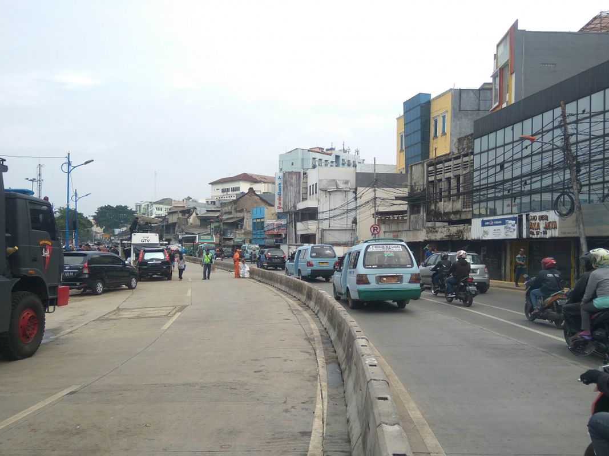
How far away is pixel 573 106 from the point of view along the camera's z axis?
26.5 metres

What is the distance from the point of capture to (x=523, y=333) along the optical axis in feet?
37.1

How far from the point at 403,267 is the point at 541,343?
495 cm

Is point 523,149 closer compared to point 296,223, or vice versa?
point 523,149

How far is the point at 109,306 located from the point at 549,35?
107 ft

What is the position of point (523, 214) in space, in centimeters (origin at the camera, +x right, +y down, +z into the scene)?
(1196, -76, 3017)

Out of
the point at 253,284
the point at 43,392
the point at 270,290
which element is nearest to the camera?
the point at 43,392

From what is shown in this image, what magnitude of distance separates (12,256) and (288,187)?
65.4 metres

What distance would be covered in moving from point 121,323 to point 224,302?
507 centimetres

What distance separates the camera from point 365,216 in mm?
60635

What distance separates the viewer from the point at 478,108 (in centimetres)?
4881

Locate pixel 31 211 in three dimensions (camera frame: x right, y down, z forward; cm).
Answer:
(-500, -31, 1031)

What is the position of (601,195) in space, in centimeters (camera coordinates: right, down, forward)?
(1317, -143, 2441)

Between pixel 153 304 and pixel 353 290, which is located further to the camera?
pixel 153 304

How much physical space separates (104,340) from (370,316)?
21.1 feet

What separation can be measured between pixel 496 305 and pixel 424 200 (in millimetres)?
26955

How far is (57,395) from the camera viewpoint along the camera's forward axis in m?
7.06

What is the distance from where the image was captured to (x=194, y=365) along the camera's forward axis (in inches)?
348

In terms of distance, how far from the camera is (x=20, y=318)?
9.34 m

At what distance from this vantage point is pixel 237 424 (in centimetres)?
581

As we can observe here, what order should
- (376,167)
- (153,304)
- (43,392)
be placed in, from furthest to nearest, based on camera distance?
1. (376,167)
2. (153,304)
3. (43,392)

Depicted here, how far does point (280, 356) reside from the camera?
30.9 feet

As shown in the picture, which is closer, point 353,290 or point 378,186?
point 353,290
